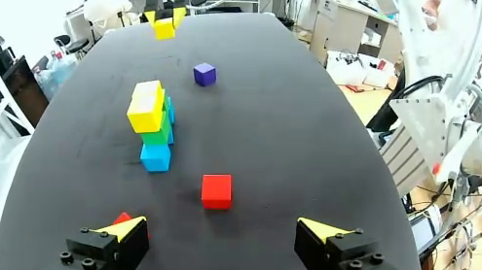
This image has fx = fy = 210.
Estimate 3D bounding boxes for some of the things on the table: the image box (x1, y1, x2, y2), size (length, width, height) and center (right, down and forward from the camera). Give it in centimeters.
red cube: [202, 175, 232, 210], [3.0, 2.9, 2.7], [-2.7, 6.7, 22.2] cm

